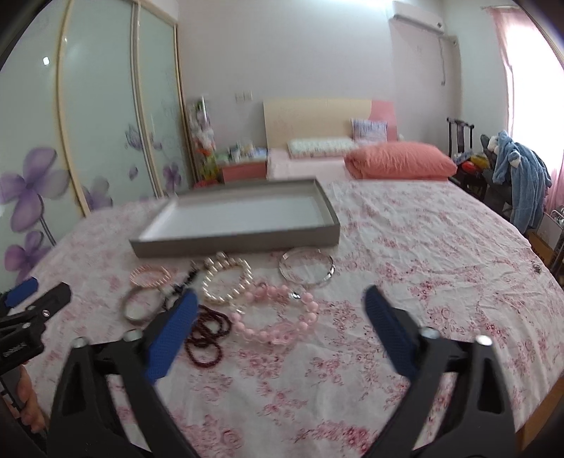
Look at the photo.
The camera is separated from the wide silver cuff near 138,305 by 21.8 centimeters.
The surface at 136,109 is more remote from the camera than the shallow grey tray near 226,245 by 89.6 centimeters.
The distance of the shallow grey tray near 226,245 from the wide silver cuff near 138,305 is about 14.8 centimeters.
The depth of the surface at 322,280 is 24.5 centimeters.
